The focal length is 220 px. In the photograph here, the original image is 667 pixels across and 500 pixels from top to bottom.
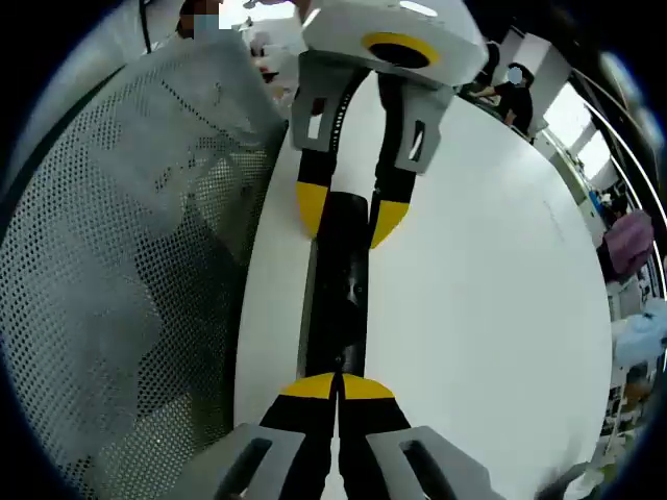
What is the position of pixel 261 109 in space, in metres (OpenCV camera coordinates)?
(-0.085, -0.178, 0.194)

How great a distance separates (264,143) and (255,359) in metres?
0.216

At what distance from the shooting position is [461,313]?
0.172 m

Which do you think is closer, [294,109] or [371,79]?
[294,109]

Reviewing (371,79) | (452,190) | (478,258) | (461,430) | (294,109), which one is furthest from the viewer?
(371,79)

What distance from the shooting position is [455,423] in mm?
132

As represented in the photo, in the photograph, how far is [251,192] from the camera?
0.192 metres

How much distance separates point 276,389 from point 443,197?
251 millimetres

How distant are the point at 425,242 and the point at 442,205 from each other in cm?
6.3

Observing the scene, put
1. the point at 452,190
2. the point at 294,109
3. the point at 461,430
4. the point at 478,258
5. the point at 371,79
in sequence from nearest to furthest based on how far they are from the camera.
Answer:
the point at 294,109, the point at 461,430, the point at 478,258, the point at 452,190, the point at 371,79

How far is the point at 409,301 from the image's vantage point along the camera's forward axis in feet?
0.549

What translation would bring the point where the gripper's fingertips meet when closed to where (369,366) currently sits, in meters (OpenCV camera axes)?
(0.013, 0.016, 0.016)

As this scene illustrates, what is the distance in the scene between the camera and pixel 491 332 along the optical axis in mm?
169

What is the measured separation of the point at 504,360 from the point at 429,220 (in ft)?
0.558

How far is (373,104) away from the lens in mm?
298

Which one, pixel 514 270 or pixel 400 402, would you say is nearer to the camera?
pixel 400 402

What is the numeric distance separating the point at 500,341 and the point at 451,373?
0.075m

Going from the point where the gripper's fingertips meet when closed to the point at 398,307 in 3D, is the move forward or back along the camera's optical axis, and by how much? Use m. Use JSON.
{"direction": "forward", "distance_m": 0.036}

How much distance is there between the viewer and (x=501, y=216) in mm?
241

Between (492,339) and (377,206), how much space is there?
0.555 feet

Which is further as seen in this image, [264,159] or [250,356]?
[264,159]

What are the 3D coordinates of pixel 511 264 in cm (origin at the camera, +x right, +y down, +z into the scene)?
(21.8, -0.2, 20.9)

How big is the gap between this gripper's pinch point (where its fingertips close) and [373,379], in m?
0.032

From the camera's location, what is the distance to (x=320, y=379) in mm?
94

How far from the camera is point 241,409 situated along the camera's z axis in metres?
0.114

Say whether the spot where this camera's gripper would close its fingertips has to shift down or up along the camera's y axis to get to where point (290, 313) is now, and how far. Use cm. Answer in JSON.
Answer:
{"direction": "up", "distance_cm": 2.3}

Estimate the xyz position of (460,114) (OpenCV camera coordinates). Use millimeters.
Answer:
(314, -383, 388)
